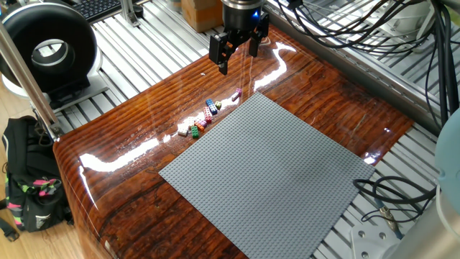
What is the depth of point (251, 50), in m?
0.753
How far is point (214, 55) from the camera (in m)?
0.670
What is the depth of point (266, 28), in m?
0.711
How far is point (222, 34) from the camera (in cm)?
64.1
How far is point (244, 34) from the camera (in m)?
0.662
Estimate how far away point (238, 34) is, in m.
0.657
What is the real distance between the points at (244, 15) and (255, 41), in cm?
12.4
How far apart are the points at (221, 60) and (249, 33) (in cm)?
7.9
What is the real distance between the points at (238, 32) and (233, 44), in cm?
2.7
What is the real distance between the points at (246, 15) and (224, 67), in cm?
12.8
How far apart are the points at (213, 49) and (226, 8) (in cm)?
8.1
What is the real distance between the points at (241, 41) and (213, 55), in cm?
6.6
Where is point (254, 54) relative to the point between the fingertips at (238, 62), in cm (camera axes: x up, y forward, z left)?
2.2, 1.1, -3.6
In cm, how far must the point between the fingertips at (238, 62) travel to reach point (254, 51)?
4.6
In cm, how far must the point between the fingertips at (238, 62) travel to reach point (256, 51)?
5.0
